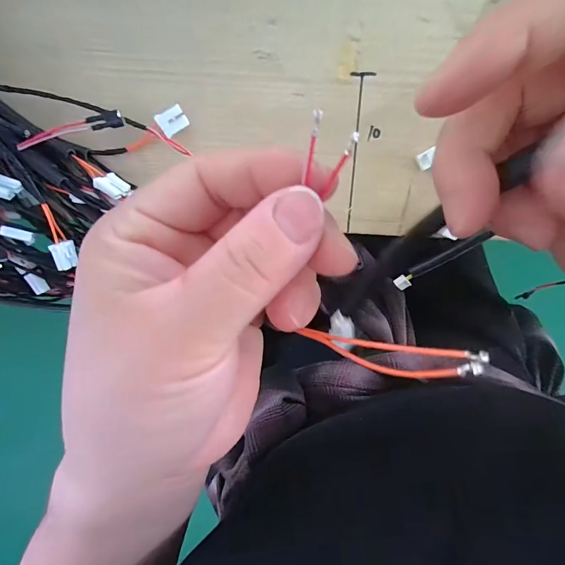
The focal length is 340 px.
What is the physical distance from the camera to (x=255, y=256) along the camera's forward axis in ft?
0.280

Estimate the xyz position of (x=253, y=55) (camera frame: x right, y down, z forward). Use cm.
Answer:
(-1.9, -15.1, 22.9)

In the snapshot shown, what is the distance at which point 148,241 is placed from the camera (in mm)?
101

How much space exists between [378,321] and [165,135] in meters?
0.223

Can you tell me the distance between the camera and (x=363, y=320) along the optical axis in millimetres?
308

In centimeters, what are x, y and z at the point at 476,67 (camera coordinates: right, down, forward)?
(4.4, -4.9, 7.9)

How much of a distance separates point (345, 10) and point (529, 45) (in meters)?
0.187

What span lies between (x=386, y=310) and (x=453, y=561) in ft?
0.580

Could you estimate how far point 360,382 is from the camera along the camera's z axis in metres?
0.274

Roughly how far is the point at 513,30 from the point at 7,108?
11.62 inches

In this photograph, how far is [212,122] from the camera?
0.772 feet

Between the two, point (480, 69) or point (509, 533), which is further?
point (509, 533)

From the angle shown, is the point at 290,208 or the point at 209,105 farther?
the point at 209,105

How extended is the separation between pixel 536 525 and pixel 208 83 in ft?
1.102

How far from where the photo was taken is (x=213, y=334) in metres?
0.086

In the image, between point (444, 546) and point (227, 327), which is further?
point (444, 546)

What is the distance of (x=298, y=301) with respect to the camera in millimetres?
112

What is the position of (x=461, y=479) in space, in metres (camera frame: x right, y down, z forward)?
(0.112, 0.124, 0.216)

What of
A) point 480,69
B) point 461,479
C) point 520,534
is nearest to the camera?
point 480,69

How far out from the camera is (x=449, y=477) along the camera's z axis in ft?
0.719

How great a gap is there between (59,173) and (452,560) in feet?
1.109

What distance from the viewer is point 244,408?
0.426ft

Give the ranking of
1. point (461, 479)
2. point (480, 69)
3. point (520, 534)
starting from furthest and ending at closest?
point (461, 479), point (520, 534), point (480, 69)
